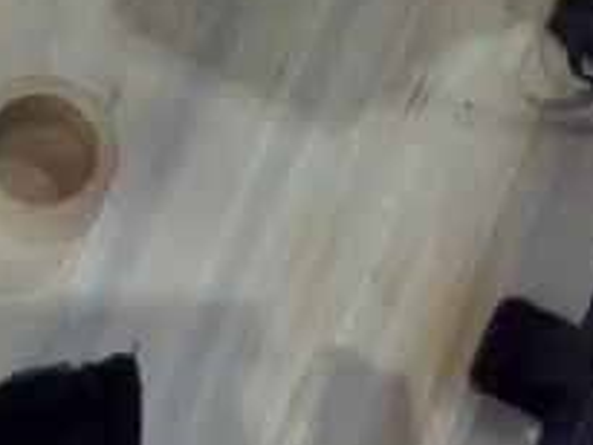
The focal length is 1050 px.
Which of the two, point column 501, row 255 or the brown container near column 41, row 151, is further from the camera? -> Point column 501, row 255 is the more distant one.
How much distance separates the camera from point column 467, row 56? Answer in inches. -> It's about 20.3 in away.
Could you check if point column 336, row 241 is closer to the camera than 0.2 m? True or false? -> false
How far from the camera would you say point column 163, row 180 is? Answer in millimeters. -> That's 466 mm.
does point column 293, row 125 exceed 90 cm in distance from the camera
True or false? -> false
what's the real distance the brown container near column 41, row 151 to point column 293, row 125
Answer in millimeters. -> Roughly 118 mm in a straight line.
